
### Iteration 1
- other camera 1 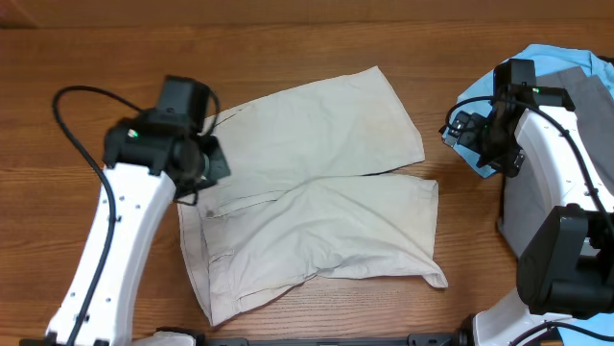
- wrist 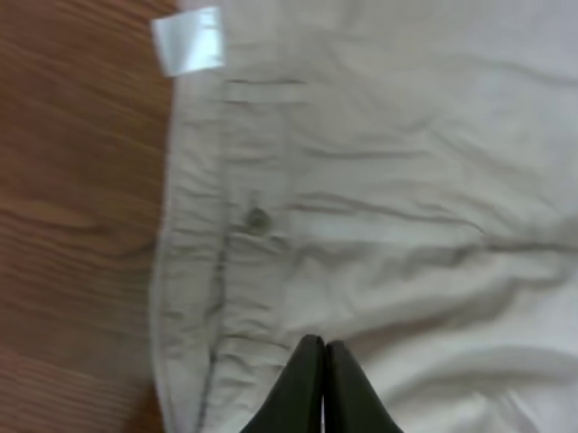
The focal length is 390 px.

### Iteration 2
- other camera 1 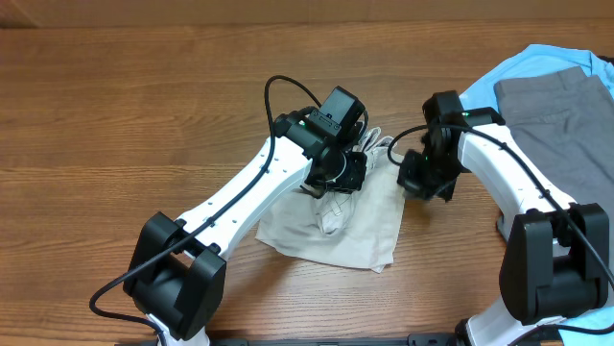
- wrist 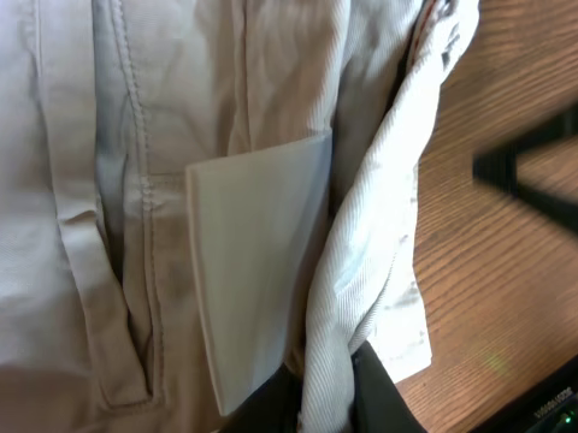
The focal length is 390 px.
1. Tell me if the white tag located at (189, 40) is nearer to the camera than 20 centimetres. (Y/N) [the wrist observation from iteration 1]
N
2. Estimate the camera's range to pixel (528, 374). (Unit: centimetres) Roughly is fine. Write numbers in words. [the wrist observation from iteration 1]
Thirty-one centimetres
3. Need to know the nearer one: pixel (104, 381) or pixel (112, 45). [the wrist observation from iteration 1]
Pixel (112, 45)
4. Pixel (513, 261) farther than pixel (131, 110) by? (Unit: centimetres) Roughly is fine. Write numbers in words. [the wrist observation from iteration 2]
Eleven centimetres
